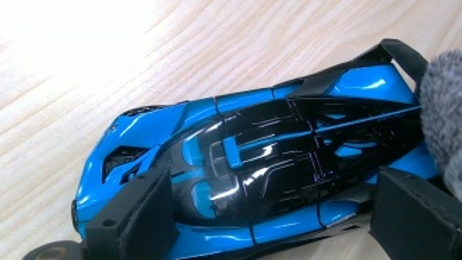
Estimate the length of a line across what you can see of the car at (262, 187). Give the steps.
True span ≈ 6.5 cm
Opposite edges: (236, 92), (279, 250)
Apparent span = sqrt((279 - 236)^2 + (250 - 92)^2) = 164 px
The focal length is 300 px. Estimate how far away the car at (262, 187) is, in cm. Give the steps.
Distance = focal length * true span / apparent span = 300 * 6.5 / 164 = 11.9 cm
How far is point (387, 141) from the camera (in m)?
0.100
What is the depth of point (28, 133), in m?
0.146
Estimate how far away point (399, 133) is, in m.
0.101
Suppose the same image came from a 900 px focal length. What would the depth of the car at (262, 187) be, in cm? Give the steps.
Distance = focal length * true span / apparent span = 900 * 6.5 / 164 = 35.7 cm
